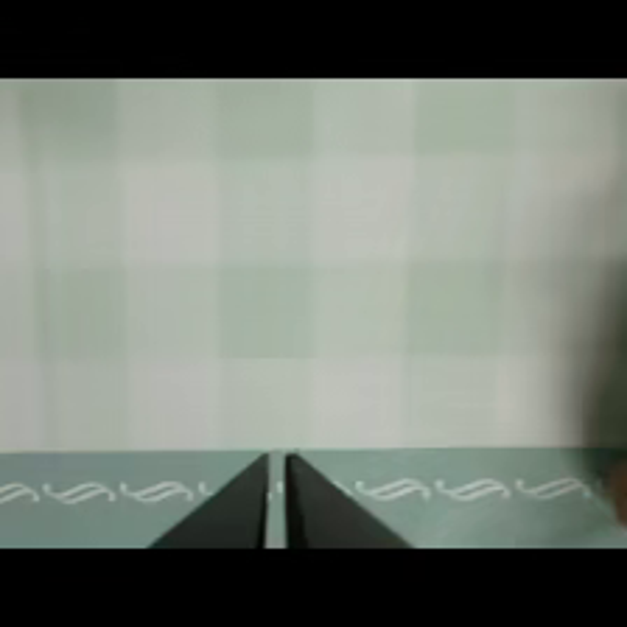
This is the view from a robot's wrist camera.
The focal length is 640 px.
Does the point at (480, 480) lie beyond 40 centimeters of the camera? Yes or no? no
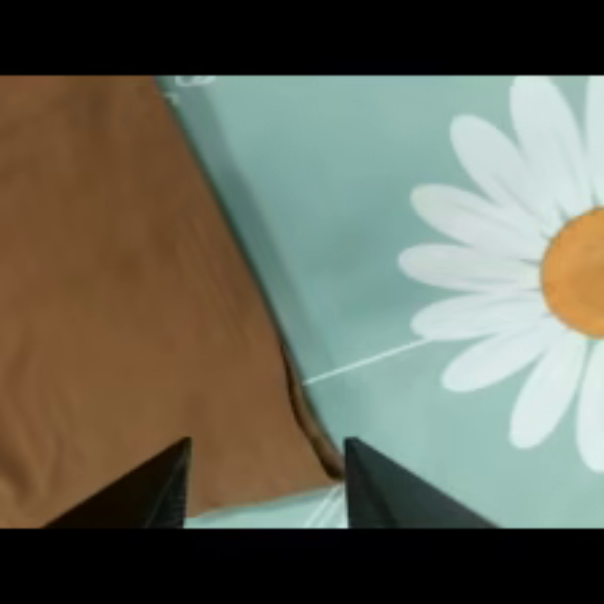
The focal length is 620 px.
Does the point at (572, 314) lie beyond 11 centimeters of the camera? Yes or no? yes
